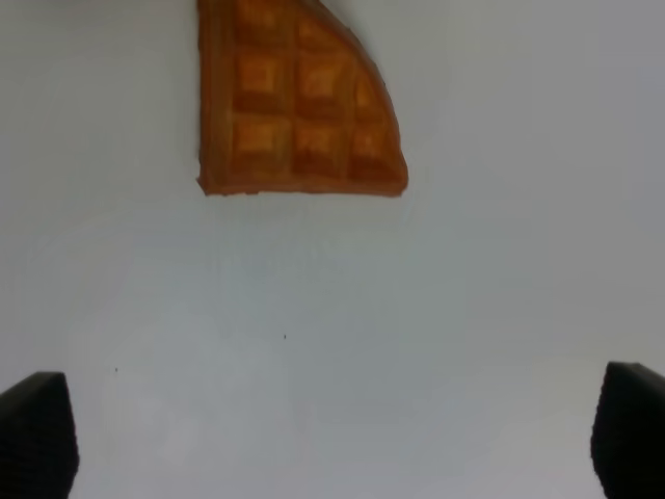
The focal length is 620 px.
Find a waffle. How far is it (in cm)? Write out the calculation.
Pixel: (298, 119)
Opposite edges: (202, 98), (389, 98)
Apparent size = 389 - 202 = 187 px
True size ≈ 7.2 cm
Distance = focal length * true size / apparent size = 620 * 7.2 / 187 = 23.9 cm
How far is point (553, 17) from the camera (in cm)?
28.5
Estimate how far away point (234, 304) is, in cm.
28.2
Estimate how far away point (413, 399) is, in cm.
32.1
